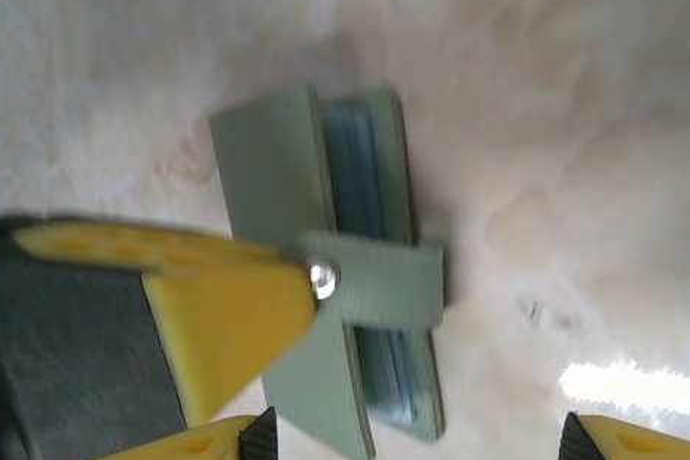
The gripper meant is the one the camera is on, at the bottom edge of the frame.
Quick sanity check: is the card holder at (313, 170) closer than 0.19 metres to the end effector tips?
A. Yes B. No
A. Yes
